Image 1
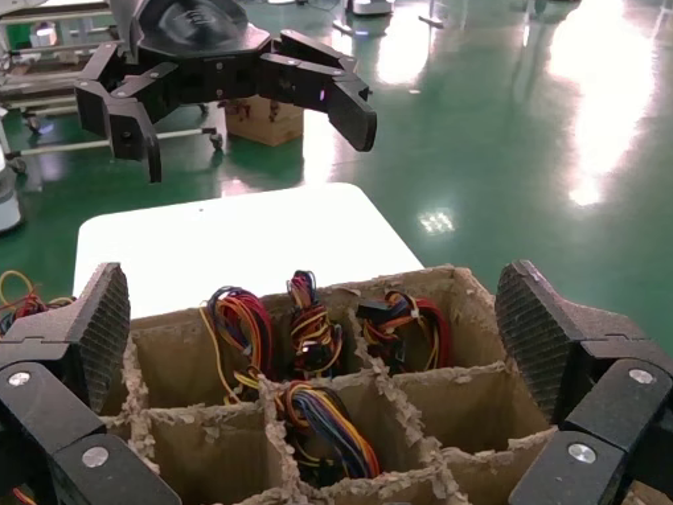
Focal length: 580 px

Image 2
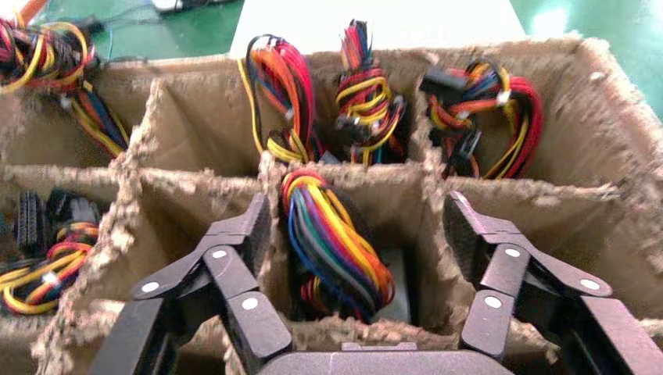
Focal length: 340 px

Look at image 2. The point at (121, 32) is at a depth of 2.1 meters.
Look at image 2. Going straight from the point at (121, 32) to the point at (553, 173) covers 2.6 meters.
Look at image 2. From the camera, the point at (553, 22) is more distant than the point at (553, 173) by 1.5 meters.
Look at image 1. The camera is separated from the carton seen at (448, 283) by 0.5 meters.
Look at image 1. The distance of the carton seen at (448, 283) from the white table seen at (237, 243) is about 0.6 meters.
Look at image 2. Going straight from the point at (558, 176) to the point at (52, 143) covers 0.4 meters.
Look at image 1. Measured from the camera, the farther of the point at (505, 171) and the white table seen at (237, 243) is the point at (505, 171).
